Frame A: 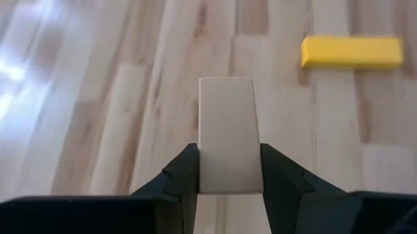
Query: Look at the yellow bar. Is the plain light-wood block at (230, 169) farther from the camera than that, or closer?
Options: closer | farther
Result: closer
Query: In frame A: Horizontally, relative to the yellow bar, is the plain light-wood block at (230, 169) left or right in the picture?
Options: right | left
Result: left
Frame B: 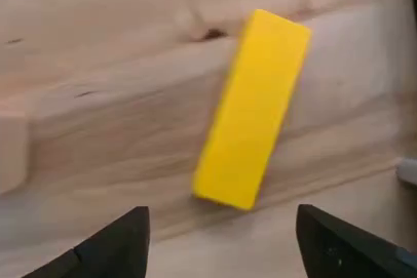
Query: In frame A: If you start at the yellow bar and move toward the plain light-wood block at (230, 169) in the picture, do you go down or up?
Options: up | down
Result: down
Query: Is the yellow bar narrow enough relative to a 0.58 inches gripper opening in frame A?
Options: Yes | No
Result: No
